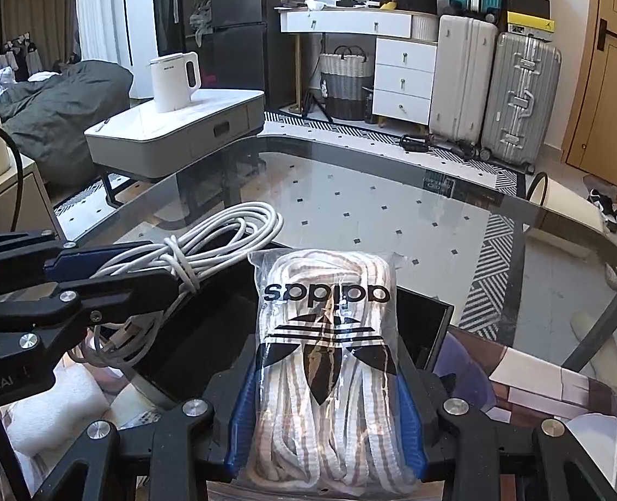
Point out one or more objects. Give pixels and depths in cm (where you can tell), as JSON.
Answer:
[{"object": "cable", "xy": [211, 240]}, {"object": "kettle", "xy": [175, 82], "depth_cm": 108.6}]

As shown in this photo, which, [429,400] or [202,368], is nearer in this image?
[429,400]

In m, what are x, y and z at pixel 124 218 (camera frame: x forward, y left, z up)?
(0.394, 0.243, 0.044)

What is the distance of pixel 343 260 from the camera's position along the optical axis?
127 mm

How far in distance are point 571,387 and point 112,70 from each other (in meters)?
2.212

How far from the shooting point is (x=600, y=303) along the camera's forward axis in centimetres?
26.3

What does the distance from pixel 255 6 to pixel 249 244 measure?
2.225 m

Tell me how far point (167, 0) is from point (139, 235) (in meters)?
2.849

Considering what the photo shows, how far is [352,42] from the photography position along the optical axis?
190.5 cm

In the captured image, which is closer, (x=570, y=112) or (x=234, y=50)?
(x=570, y=112)

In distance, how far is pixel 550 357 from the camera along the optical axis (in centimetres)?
21.7

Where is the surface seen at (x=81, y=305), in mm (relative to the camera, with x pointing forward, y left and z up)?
(103, 85, -20)

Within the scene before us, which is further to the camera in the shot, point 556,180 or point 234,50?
point 234,50

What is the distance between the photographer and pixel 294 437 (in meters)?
0.082

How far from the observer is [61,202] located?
4.513ft

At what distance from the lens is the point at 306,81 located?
219.1cm

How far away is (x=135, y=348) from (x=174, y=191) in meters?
0.349

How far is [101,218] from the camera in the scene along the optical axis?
1.221 meters
